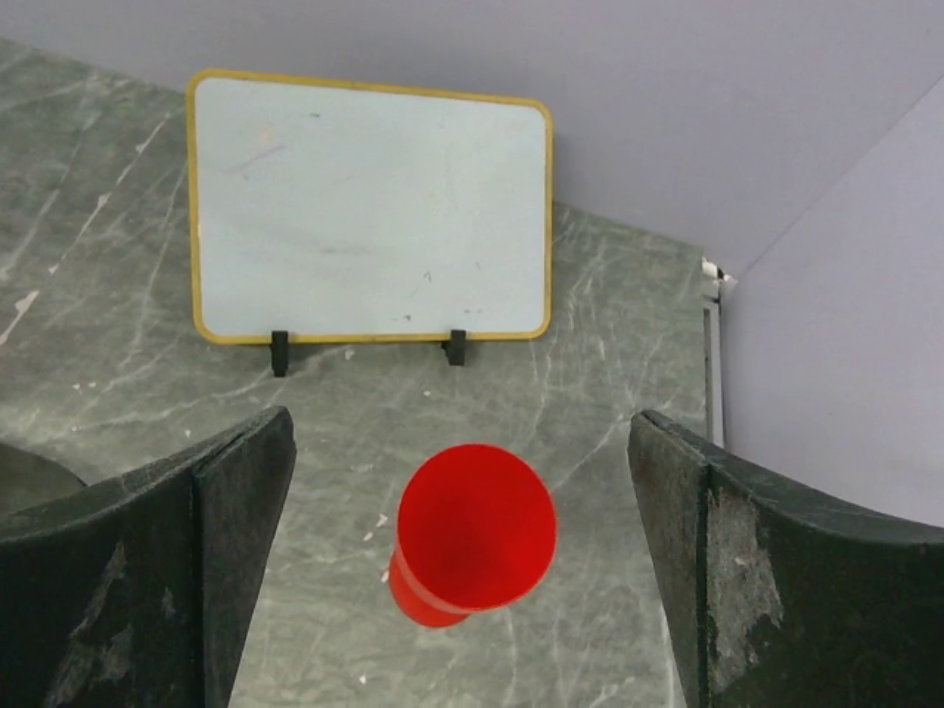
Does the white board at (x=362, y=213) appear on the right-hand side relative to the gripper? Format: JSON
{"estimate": false}
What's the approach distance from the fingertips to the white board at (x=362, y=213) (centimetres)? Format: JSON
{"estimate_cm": 31.0}
